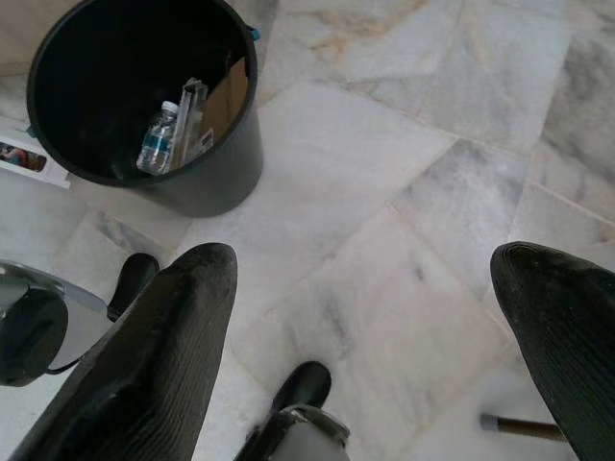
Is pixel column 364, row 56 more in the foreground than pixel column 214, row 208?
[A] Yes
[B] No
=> B
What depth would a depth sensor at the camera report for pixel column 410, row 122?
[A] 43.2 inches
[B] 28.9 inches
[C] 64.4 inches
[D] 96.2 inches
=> B
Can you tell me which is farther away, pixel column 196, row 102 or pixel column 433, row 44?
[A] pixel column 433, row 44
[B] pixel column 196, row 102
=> A
